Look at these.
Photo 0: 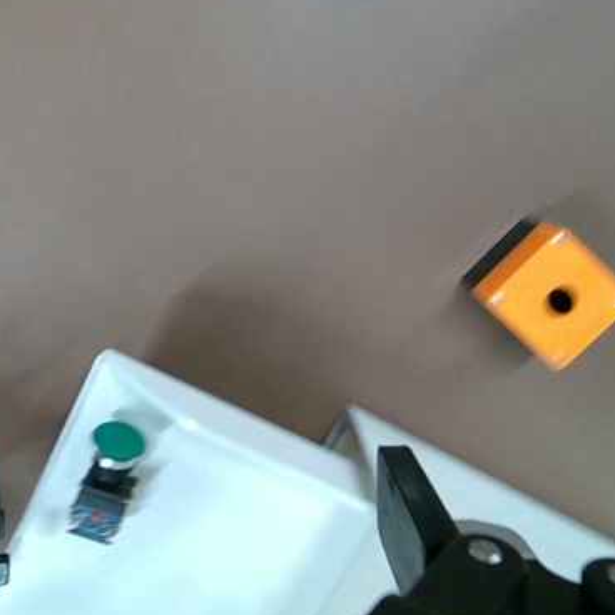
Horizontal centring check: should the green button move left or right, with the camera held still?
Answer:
right
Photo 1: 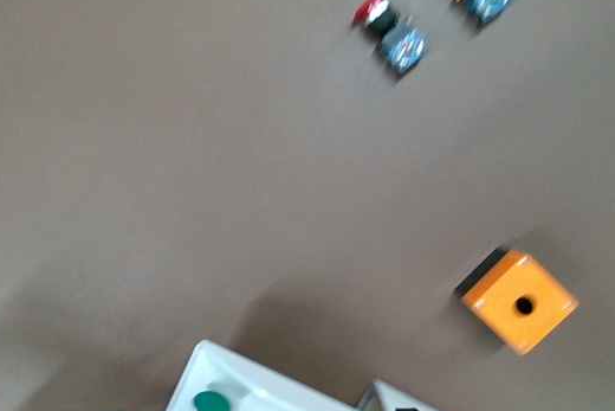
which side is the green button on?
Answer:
left
